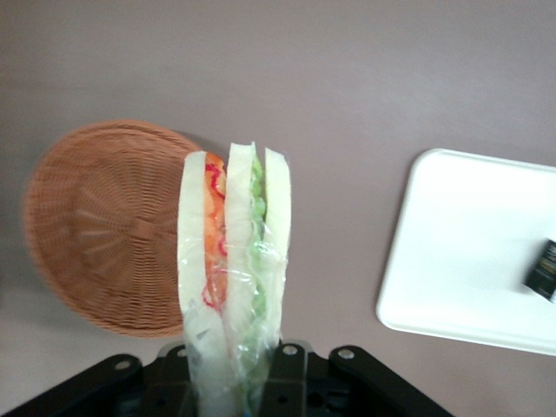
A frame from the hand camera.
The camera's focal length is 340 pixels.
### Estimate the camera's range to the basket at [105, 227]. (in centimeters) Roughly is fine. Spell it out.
Forty-seven centimetres

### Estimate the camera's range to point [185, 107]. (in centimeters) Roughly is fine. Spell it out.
Forty-four centimetres

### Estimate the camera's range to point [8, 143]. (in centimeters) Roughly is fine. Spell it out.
Forty-six centimetres

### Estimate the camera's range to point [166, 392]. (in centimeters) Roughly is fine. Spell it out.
Nine centimetres

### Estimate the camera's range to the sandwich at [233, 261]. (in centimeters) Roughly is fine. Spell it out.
Eleven centimetres

